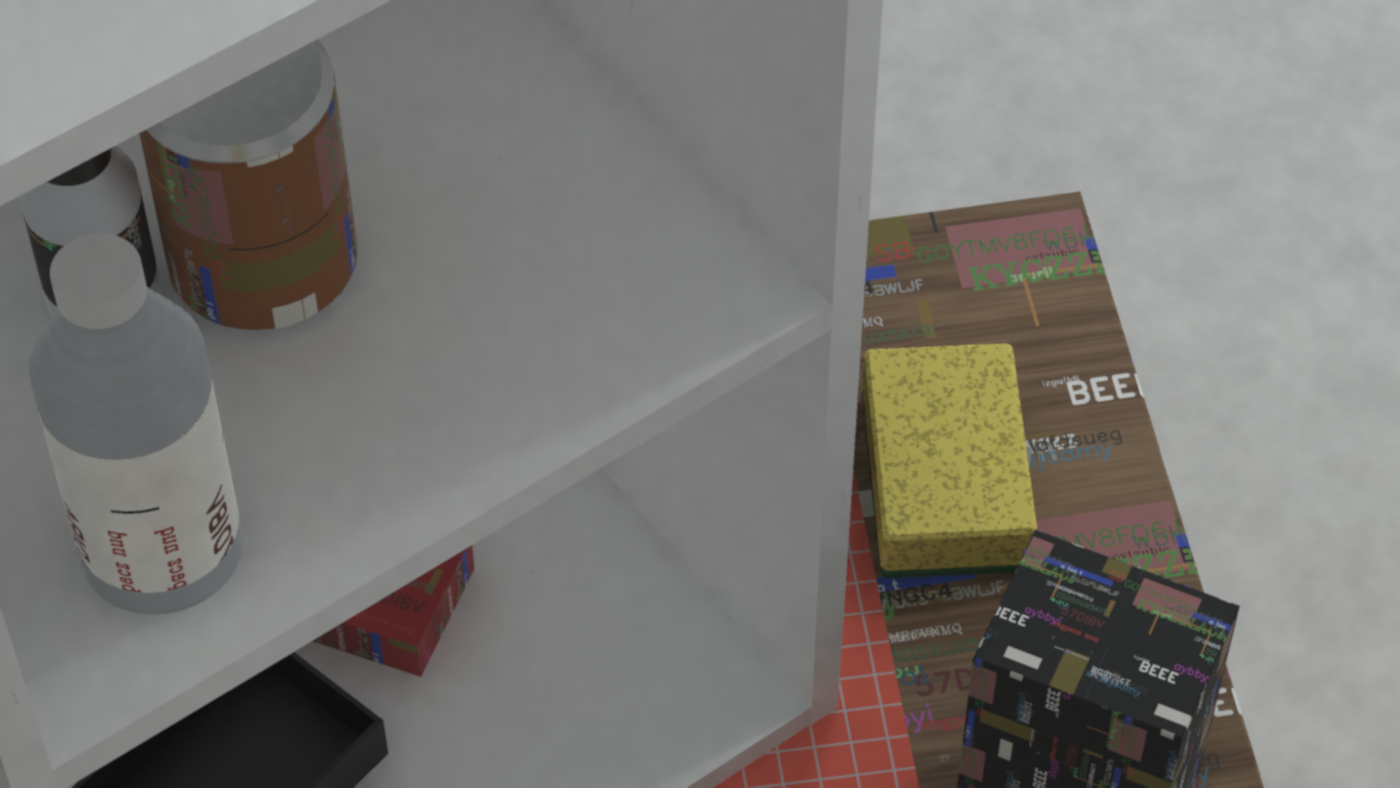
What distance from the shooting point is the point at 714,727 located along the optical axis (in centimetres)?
155.0

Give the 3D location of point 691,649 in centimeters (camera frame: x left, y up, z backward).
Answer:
(0.4, -11.9, -157.4)

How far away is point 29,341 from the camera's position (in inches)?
51.10

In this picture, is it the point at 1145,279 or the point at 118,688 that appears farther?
the point at 1145,279

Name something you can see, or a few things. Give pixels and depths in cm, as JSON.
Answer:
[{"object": "sponge", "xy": [947, 460], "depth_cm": 161.2}, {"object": "bottle", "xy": [134, 433], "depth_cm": 113.5}]

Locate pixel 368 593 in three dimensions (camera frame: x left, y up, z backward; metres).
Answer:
(0.122, -0.073, -1.239)

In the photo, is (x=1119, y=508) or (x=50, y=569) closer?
(x=50, y=569)

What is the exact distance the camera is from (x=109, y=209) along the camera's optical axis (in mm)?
1244

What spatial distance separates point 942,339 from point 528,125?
397 millimetres

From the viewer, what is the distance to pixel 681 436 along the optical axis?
1.52 metres

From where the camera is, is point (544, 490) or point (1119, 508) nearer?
point (544, 490)

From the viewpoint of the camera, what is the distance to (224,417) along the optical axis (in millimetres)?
1277

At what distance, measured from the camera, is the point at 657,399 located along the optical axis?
50.46 inches

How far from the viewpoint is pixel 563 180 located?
1345 mm

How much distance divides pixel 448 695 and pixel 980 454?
0.917ft

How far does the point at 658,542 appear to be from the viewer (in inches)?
63.35

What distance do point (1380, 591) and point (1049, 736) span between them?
1.31m

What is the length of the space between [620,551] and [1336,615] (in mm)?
1184
